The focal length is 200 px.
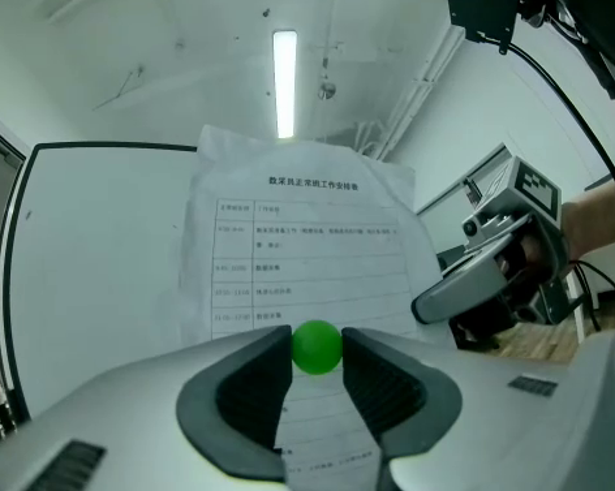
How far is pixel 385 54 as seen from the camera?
1.701m

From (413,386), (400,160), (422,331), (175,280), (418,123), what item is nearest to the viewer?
(413,386)

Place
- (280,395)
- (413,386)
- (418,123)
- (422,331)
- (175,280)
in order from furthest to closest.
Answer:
(418,123), (175,280), (422,331), (280,395), (413,386)

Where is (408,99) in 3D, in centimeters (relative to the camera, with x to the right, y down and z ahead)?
(125.2, -180.8, 189.9)

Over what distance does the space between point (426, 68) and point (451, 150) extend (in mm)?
1130

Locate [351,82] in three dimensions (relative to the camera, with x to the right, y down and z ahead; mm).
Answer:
(565, -2148, 2073)

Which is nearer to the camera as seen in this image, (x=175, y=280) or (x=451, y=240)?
(x=175, y=280)

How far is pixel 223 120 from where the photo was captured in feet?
7.390

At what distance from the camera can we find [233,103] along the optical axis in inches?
80.71

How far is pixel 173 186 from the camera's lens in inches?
16.42

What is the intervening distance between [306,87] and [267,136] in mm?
963

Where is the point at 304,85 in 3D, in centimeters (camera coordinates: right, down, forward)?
(-5.6, -198.6, 200.1)

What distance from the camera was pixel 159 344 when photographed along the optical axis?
0.996ft

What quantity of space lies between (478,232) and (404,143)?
3.416 metres

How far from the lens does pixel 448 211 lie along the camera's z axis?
2456mm

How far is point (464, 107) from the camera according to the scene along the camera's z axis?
1686 millimetres

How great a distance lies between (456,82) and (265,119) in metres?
2.621

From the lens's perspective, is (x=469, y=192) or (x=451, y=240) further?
(x=451, y=240)

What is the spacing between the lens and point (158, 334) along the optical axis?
1.014ft

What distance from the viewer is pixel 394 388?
2.64 inches

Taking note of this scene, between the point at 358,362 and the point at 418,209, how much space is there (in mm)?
3475

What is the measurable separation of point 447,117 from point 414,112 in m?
0.461

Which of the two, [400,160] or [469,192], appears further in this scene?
[400,160]
